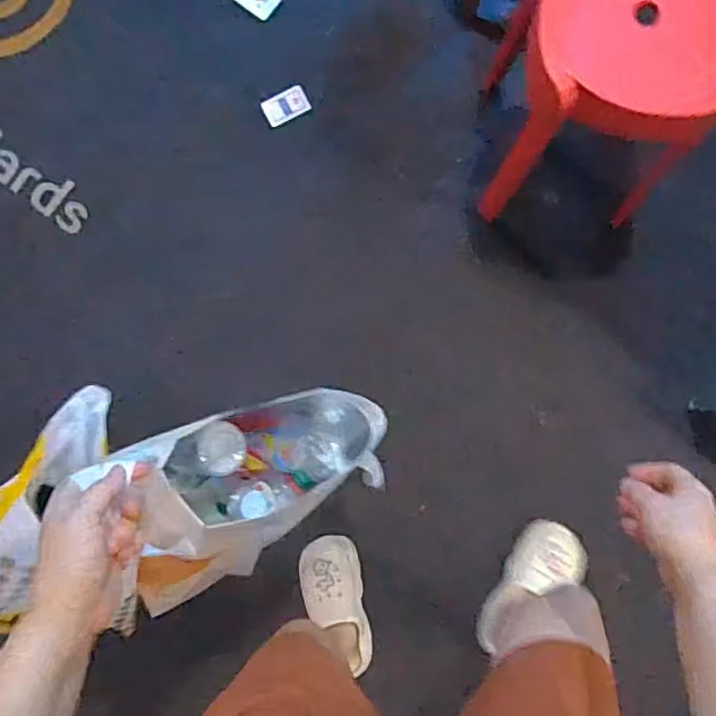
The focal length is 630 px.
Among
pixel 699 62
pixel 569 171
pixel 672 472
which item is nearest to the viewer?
pixel 672 472

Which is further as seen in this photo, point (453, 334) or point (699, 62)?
point (453, 334)

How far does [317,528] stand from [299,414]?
514mm

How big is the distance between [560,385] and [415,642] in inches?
22.98

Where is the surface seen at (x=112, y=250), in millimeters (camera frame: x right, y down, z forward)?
(-508, -222, 1319)

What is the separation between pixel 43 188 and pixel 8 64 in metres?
0.276

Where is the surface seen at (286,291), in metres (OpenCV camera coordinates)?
(-0.152, -0.140, 1.336)

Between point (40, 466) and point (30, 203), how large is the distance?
2.638 ft

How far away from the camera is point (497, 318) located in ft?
4.181

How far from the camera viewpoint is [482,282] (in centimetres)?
127.0

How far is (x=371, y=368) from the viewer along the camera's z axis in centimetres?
129.6

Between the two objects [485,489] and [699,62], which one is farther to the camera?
[485,489]

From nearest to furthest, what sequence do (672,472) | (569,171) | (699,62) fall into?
(672,472), (699,62), (569,171)

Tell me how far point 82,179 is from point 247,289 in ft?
1.340

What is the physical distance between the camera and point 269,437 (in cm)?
83.7

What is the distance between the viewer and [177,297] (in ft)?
4.357

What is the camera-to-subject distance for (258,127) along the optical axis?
131.0 centimetres

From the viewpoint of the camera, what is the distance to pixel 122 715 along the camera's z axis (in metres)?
1.122

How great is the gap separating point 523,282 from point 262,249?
0.548 meters

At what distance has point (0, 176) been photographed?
1.296 metres

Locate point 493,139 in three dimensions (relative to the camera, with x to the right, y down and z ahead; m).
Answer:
(0.265, -0.426, 1.224)

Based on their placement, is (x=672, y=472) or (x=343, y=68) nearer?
(x=672, y=472)

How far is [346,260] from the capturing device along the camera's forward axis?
1.329m
